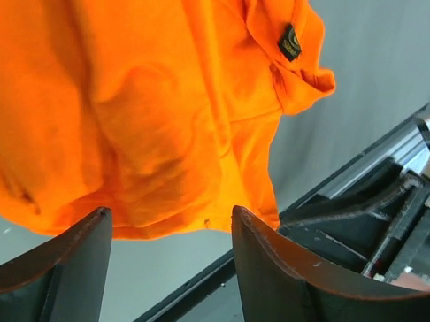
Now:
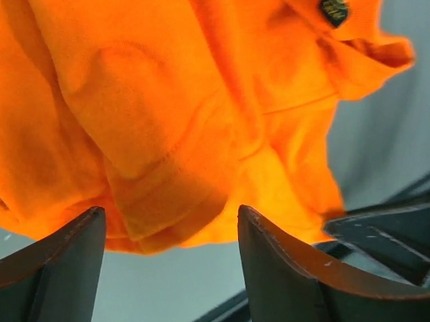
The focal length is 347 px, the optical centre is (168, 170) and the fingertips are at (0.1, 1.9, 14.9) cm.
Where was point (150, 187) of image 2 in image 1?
[162, 182]
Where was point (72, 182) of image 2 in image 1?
[82, 178]
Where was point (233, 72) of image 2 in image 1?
[212, 89]
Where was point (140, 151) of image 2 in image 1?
[156, 153]
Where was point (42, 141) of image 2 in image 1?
[66, 142]
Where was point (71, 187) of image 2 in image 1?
[81, 183]
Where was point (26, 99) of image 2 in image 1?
[57, 104]
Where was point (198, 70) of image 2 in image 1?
[195, 87]
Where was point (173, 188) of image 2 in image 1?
[183, 183]
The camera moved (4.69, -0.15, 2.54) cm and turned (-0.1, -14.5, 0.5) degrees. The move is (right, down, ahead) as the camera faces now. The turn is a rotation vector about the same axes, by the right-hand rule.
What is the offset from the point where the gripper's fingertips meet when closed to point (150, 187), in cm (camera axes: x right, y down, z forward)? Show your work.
In image 1: (162, 182)
Lens distortion: small
With the camera's turn undone = (162, 182) rotated by (0.1, 14.5, -0.5) degrees = (251, 181)
Disparity in x = 251 − 150 = 101 px
Pixels from centre = 251 − 168 = 83 px
Depth = (focal length × move right − pixels from centre × move ahead) / disparity = (347 × 4.69 − 83 × 2.54) / 101 = (1627.43 − 210.82) / 101 = 1416.61 / 101 = 14.0 cm
Right of the camera = (x − centre x) × depth / focal length = (150 − 168) × 14.0 / 347 = -0.7 cm
Down from the camera = (y − centre y) × depth / focal length = (187 − 170) × 14.0 / 347 = 0.7 cm
Offset = (right, down, depth) − fingertips = (-0.7, 0.7, 14.0) − (0.1, 1.9, 14.9) = (-0.8, -1.2, -0.9) cm
Is that point where the fingertips would close? maybe
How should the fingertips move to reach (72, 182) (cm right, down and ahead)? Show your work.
In image 1: (82, 178)
Lens distortion: small
With the camera's turn undone = (82, 178) rotated by (0.1, 14.5, -0.5) degrees = (172, 178)
Disparity in x = 172 − 72 = 100 px
Pixels from centre = 172 − 168 = 4 px
Depth = (focal length × move right − pixels from centre × move ahead) / disparity = (347 × 4.69 − 4 × 2.54) / 100 = (1627.43 − 10.16) / 100 = 1617.27 / 100 = 16.2 cm
Right of the camera = (x − centre x) × depth / focal length = (72 − 168) × 16.2 / 347 = -4.5 cm
Down from the camera = (y − centre y) × depth / focal length = (182 − 170) × 16.2 / 347 = 0.6 cm
Offset = (right, down, depth) − fingertips = (-4.5, 0.6, 16.2) − (0.1, 1.9, 14.9) = (-4.6, -1.3, 1.3) cm
Is that point where the fingertips would close? no
